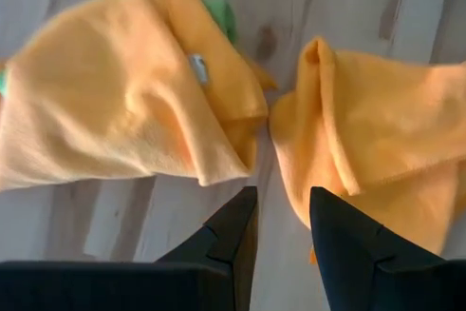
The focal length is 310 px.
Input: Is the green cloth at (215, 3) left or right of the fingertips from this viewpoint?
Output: left
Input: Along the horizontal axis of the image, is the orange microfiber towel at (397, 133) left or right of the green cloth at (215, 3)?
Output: right
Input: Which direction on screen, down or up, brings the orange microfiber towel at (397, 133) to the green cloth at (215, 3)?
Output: up
